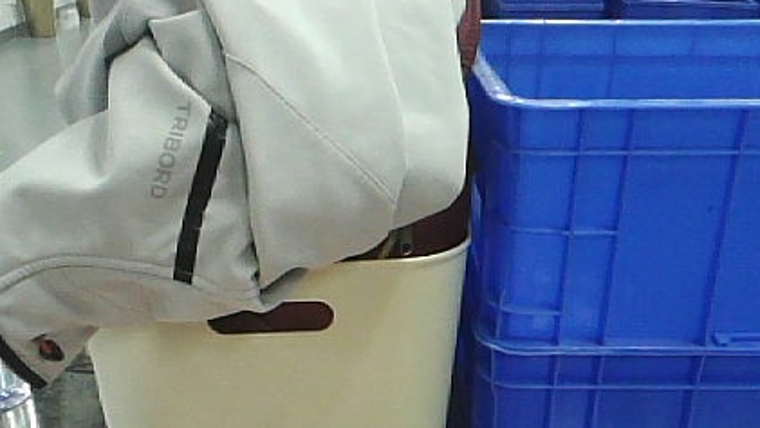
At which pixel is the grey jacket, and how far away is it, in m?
(251, 103), 0.411 m
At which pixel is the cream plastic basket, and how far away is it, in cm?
(349, 423), 58.6 cm
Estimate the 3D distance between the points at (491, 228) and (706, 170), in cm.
13.4
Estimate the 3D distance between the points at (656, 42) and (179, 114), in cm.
53.1
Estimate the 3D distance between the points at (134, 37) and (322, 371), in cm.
22.7
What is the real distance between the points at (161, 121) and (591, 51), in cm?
50.0
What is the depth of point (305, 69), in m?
0.428
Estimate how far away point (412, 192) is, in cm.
46.4
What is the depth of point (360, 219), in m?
0.453
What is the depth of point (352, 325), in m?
0.553
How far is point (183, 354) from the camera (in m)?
0.551
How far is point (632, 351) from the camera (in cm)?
57.4
